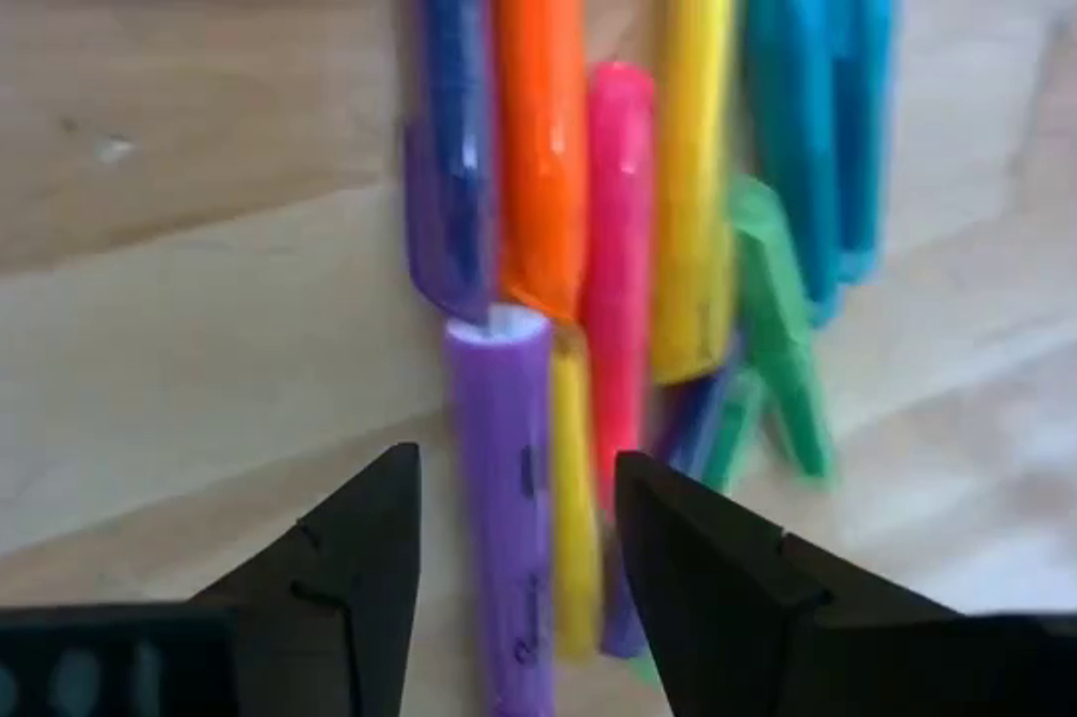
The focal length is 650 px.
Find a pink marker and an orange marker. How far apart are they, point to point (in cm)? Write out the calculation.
Pink marker: pixel (618, 104), depth ≈ 10.4 cm
Orange marker: pixel (538, 186), depth ≈ 10.3 cm
Gap in the image plane ≈ 1.9 cm
Depth gap = 10.4 − 10.3 = 0.1 cm
Straight-line distance = √(gap in the image plane² + depth gap²) = √(1.9² + 0.1²) = 1.9 cm
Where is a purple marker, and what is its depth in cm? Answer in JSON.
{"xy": [498, 354], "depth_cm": 10.7}
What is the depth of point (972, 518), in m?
0.20
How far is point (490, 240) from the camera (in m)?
0.10
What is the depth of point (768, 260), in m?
0.12
